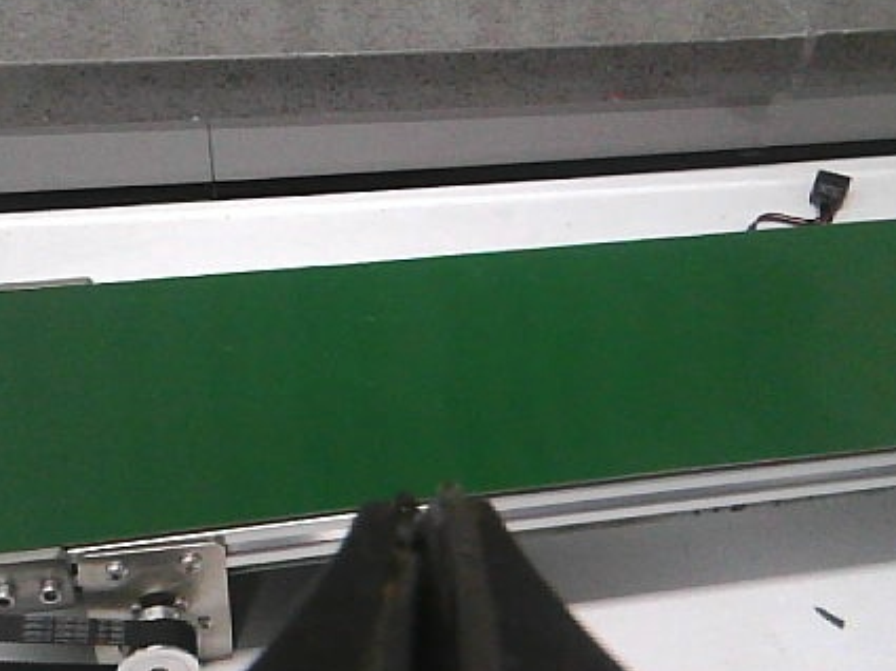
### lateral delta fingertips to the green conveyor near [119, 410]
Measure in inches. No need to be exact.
5 inches to the left

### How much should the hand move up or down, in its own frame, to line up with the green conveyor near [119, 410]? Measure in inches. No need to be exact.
4 inches down

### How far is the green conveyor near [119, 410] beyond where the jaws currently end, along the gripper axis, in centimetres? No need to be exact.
27 centimetres

